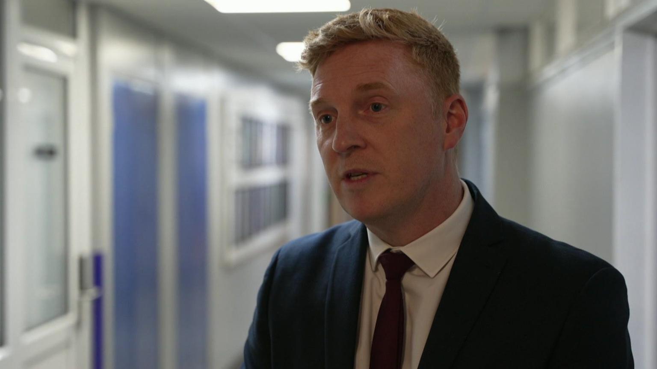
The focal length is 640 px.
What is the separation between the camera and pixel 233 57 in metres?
5.02

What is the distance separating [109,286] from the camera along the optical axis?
327 cm

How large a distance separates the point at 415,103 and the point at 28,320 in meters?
2.24

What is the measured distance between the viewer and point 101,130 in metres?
3.18

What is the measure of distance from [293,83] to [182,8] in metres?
3.92

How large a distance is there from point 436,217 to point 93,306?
97.3 inches

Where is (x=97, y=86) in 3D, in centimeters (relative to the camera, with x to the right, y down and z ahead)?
(-115, -49, 315)

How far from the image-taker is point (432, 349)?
108 centimetres

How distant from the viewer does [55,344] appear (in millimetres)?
2893

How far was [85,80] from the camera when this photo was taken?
309 cm

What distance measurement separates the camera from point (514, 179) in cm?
415

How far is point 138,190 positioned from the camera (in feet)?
11.9

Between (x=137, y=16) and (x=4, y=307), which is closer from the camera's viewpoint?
(x=4, y=307)

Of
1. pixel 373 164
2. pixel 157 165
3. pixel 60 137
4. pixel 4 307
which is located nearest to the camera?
pixel 373 164

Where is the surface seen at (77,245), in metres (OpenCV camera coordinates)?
(-1.22, 0.30, 3.08)

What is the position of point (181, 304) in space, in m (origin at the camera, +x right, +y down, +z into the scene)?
(-1.00, 0.81, 4.31)

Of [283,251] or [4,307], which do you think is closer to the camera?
[283,251]

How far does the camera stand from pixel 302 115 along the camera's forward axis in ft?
28.7

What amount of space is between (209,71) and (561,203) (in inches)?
114

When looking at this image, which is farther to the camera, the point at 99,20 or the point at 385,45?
the point at 99,20

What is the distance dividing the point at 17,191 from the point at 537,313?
7.06 feet

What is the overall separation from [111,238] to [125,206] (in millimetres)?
232

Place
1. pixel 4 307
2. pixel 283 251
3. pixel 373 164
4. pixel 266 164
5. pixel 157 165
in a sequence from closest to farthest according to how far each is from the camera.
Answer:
pixel 373 164, pixel 283 251, pixel 4 307, pixel 157 165, pixel 266 164
